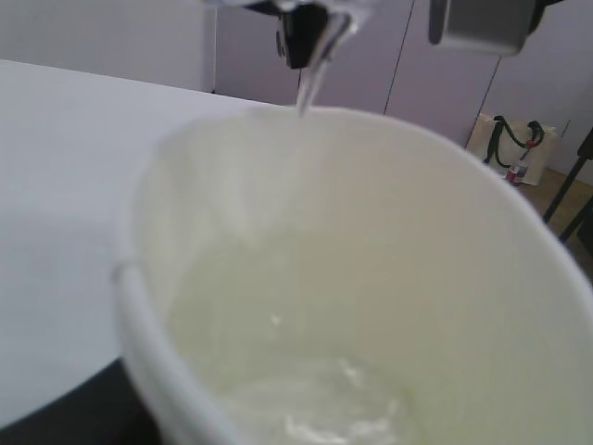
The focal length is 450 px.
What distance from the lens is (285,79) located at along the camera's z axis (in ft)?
5.74

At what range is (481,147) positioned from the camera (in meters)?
1.92

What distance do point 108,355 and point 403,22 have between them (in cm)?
168.3

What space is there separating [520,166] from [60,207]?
6.589ft

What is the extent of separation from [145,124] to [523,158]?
1.92 meters

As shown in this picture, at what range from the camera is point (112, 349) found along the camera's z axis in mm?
209

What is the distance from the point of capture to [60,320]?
0.22m

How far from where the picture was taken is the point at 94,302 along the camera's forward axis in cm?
23.0

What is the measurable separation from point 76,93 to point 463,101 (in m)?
1.67

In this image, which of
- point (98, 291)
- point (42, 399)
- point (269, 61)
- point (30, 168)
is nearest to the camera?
point (42, 399)

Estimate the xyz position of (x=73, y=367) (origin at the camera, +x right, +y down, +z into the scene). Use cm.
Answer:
(-9.7, 6.9, 19.9)

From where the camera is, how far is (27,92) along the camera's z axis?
16.52 inches

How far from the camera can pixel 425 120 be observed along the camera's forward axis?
186.3cm

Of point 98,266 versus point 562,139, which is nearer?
point 98,266

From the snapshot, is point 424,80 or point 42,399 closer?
point 42,399

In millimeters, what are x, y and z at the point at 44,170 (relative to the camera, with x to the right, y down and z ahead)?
(-176, -26, 321)

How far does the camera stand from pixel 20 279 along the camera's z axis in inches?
9.29

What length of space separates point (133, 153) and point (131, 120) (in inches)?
2.37

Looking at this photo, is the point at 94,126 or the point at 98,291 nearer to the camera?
the point at 98,291

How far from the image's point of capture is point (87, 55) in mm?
848

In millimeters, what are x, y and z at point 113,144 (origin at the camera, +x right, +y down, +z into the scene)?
(-145, -50, 363)

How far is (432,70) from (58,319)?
68.87 inches

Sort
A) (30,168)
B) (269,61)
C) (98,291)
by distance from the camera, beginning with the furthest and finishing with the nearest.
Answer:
1. (269,61)
2. (30,168)
3. (98,291)
